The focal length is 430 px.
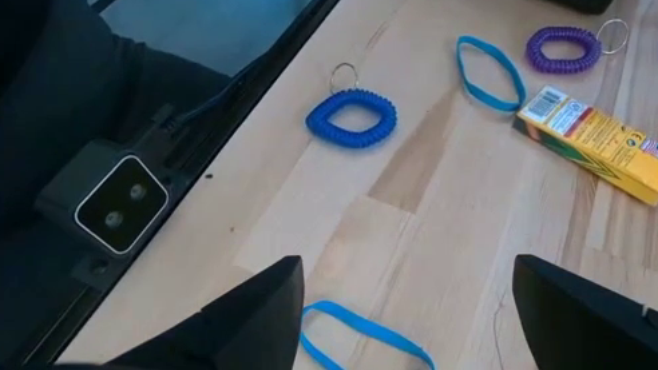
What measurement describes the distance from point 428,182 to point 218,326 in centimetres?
20.8

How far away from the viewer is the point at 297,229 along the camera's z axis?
25.4 centimetres

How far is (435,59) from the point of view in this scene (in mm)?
318

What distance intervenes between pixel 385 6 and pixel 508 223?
215 mm

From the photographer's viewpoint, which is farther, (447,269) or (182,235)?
(182,235)

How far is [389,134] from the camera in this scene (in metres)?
0.284

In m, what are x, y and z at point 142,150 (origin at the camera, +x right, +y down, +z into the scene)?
(-0.100, -0.019, 0.247)

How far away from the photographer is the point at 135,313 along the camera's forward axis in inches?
9.40

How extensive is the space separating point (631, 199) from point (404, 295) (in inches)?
5.82

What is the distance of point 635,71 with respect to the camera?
0.949 feet

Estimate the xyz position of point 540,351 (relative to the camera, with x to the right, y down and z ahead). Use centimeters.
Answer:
(4.5, 3.6, 8.7)

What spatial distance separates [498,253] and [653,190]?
0.096 metres

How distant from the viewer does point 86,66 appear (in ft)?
1.812

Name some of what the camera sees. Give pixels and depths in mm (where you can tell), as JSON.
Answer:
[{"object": "tabletop", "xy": [448, 238], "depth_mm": 239}, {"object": "blue band", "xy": [368, 351]}, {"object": "table", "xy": [381, 210], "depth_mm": 254}]

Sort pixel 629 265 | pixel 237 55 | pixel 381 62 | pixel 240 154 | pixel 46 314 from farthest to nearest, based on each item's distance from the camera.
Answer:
pixel 237 55, pixel 381 62, pixel 240 154, pixel 46 314, pixel 629 265

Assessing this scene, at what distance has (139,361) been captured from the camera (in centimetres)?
5.9

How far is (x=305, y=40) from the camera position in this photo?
1.132 feet

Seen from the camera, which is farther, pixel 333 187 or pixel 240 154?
pixel 240 154
